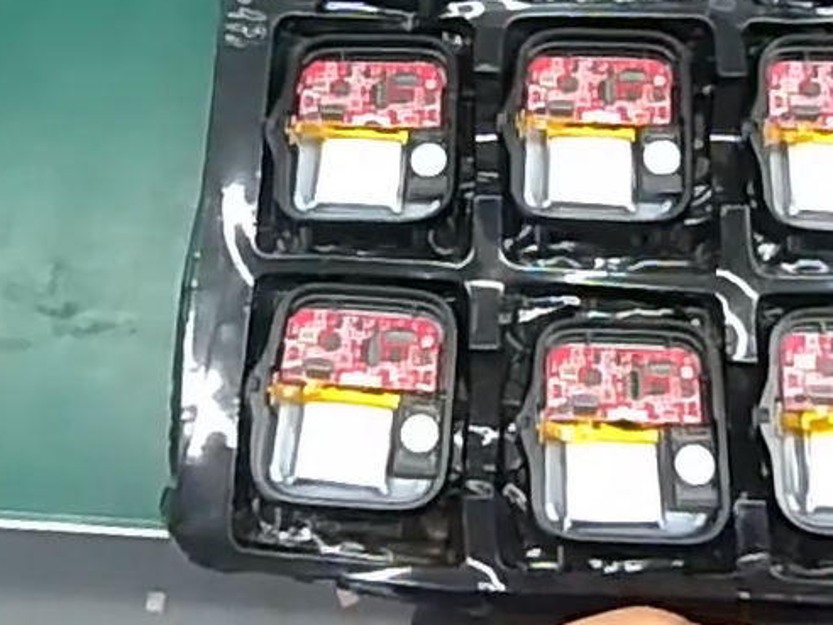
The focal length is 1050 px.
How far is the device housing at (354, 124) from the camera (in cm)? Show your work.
Opposite edges: (278, 133), (453, 133)
Real size ≈ 3.6 cm
Size in the image = 453 − 278 = 175 px
Distance from the camera = focal length × real size / size in the image = 1050 × 3.6 / 175 = 21.6 cm
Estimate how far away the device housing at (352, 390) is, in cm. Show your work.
Opposite edges: (355, 296), (357, 509)
Real size ≈ 4.1 cm
Size in the image = √((357 − 355)² + (509 − 296)²) = 213 px
Distance from the camera = focal length × real size / size in the image = 1050 × 4.1 / 213 = 20.2 cm
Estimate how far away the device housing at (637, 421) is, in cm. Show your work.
Opposite edges: (624, 326), (624, 543)
Real size ≈ 4.1 cm
Size in the image = 543 − 326 = 217 px
Distance from the camera = focal length × real size / size in the image = 1050 × 4.1 / 217 = 19.8 cm
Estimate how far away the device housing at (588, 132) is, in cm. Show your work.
Opposite edges: (507, 134), (686, 134)
Real size ≈ 3.7 cm
Size in the image = 686 − 507 = 179 px
Distance from the camera = focal length × real size / size in the image = 1050 × 3.7 / 179 = 21.7 cm
